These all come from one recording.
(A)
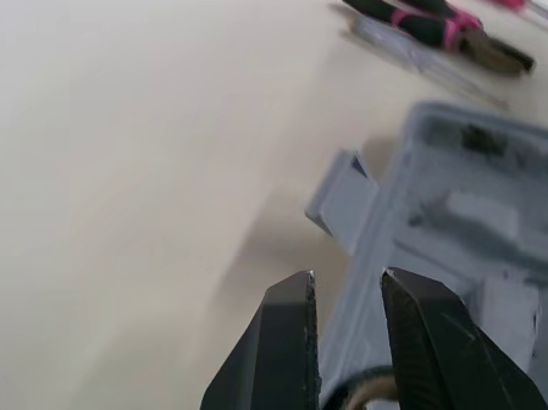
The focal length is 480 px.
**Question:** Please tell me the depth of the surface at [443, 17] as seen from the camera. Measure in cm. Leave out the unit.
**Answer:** 33.7

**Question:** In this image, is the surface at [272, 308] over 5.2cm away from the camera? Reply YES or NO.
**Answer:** YES

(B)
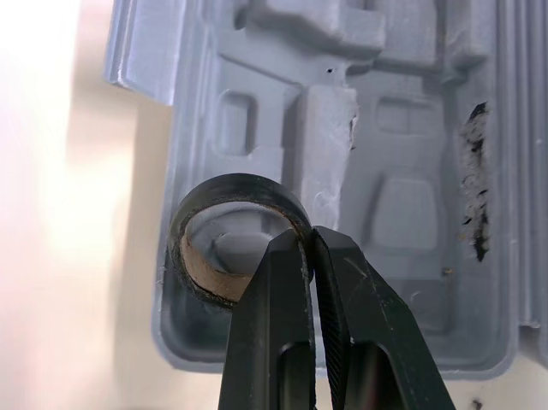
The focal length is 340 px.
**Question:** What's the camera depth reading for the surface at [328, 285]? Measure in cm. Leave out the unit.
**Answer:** 7.1

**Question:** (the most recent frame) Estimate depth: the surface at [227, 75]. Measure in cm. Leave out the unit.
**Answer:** 12.2

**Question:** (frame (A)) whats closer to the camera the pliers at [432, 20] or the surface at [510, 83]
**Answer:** surface at [510, 83]

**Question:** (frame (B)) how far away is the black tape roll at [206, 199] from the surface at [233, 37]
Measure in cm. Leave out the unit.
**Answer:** 7.3

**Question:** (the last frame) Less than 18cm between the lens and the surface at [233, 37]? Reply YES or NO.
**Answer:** YES

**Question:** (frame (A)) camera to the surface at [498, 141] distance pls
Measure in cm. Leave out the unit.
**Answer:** 21.3

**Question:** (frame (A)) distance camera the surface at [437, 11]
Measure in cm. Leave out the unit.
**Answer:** 34.8

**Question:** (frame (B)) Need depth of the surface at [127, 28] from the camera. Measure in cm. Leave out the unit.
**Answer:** 10.1

